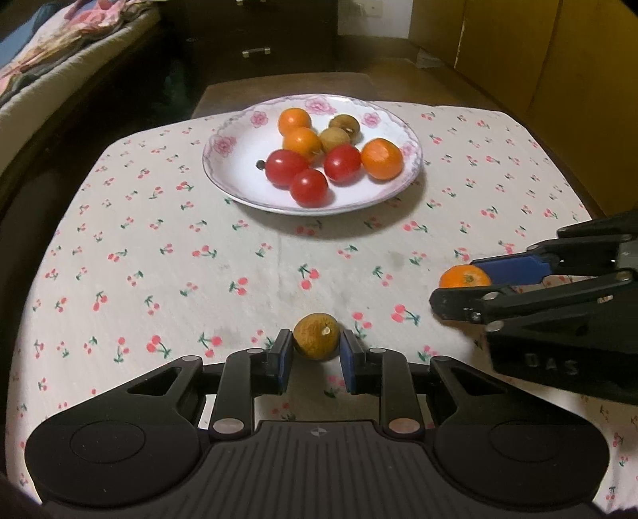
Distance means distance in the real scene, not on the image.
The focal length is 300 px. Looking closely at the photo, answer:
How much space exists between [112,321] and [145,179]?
158 millimetres

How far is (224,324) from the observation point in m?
0.178

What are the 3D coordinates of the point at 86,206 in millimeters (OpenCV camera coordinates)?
(-245, -67, 240)

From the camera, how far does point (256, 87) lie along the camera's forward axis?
0.399m

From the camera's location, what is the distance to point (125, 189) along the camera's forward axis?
252 mm

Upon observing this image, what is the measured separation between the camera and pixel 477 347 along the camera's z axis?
16.9cm

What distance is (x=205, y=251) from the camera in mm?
209

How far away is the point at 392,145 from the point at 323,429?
0.212m

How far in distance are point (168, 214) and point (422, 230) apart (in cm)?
21.1

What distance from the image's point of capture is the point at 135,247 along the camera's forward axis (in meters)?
0.210

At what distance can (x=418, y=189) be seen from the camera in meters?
0.247

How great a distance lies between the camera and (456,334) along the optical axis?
0.574 feet

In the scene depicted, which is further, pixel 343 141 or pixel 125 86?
pixel 125 86

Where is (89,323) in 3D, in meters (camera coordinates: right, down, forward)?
(-0.170, 0.040, 0.171)

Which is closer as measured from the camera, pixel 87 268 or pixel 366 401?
pixel 366 401

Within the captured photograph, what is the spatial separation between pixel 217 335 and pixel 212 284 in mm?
37

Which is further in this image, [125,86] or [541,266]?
[125,86]
